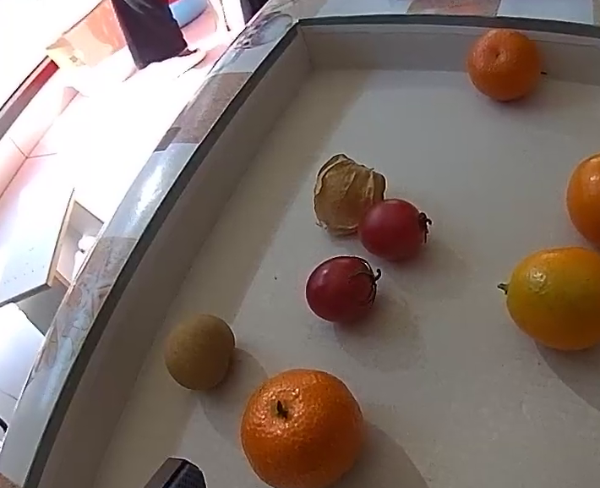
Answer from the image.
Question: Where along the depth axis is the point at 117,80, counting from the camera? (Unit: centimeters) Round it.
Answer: 168 centimeters

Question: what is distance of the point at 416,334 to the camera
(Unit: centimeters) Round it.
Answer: 18 centimeters

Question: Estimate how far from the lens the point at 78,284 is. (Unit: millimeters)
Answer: 253 millimeters

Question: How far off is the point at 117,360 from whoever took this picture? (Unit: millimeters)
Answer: 198 millimeters

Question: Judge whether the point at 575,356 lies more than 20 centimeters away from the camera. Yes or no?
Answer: no

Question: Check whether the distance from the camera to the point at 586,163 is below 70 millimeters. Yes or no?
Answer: no

